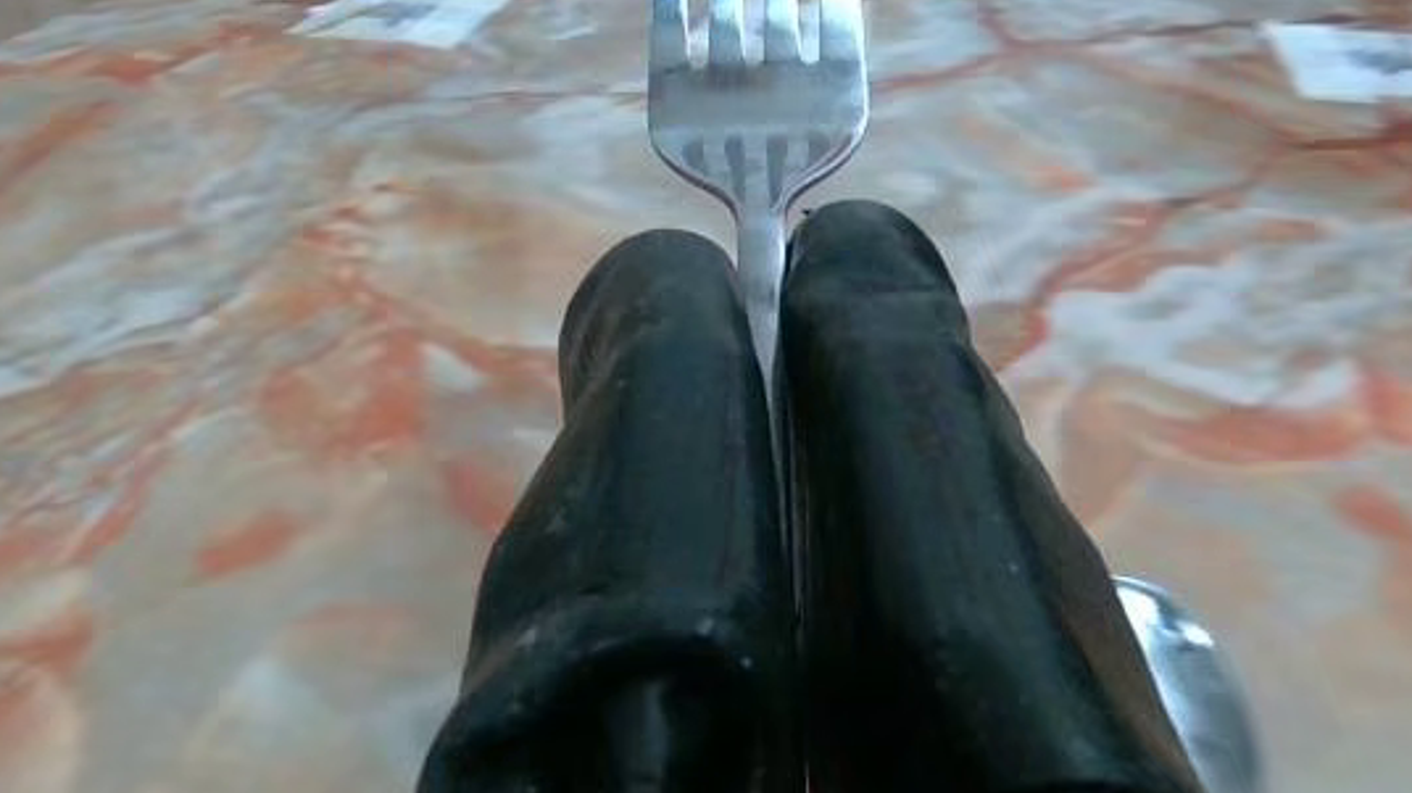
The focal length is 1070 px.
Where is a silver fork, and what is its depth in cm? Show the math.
Pixel: (757, 127)
Opposite edges: (649, 96), (868, 96)
Span in pixels = 868 − 649 = 219 px
Actual span ≈ 2.5 cm
Distance = focal length × actual span / span in pixels = 1070 × 2.5 / 219 = 12.2 cm
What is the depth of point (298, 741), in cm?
22.8
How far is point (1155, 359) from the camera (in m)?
0.327
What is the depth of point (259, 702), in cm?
23.6
